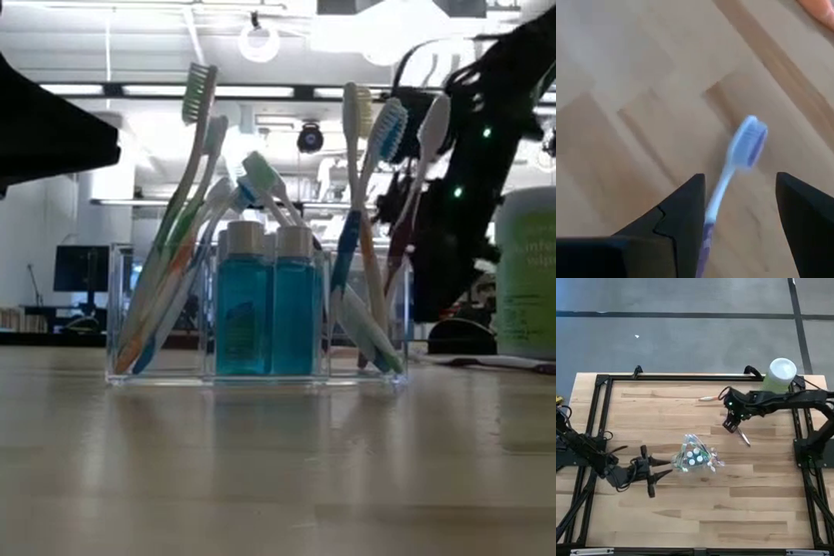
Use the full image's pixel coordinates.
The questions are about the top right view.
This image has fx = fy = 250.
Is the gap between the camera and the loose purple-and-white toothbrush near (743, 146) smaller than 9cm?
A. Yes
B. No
B

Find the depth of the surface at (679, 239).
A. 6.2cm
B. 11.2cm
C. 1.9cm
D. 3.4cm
A

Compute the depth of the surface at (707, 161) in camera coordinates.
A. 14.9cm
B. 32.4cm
A

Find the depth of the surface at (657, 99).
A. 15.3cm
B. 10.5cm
A

